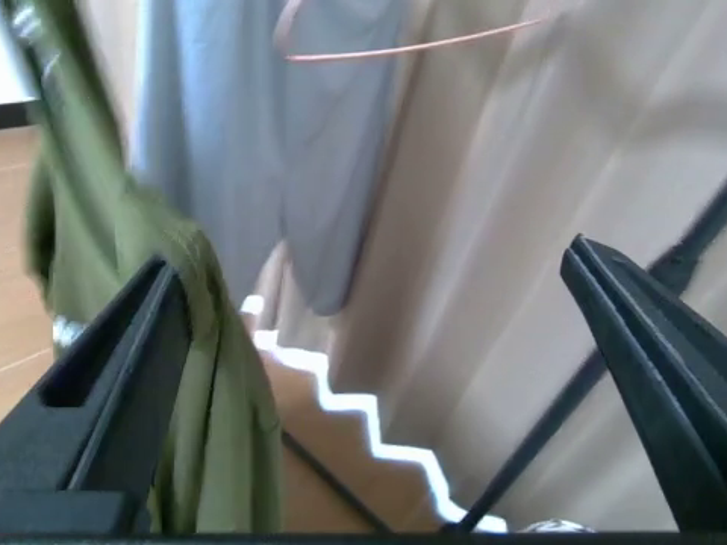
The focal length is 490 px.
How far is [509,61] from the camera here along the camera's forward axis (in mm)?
658

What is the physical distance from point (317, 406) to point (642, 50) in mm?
891

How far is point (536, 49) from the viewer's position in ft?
2.07

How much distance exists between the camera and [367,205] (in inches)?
35.74

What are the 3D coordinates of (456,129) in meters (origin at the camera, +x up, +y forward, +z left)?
(0.213, 0.741, -0.139)

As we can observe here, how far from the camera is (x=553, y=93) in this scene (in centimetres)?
64.4

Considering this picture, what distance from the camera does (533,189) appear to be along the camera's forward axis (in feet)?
2.35

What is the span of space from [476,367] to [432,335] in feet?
0.33

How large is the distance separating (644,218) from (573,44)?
23.9cm

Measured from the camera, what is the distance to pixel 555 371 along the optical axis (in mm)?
832

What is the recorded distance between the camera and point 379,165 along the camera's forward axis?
0.86 m

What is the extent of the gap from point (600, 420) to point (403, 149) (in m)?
0.55

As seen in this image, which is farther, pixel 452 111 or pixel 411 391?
pixel 411 391

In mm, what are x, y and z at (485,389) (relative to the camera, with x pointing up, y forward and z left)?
(-224, 944, -232)

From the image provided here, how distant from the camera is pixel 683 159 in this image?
592 millimetres

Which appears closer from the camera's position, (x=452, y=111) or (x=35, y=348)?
(x=452, y=111)

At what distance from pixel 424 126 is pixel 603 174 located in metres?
0.27

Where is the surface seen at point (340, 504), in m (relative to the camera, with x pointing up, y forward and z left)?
(-0.457, 0.964, 0.046)

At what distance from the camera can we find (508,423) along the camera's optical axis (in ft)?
3.10

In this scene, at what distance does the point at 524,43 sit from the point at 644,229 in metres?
0.29
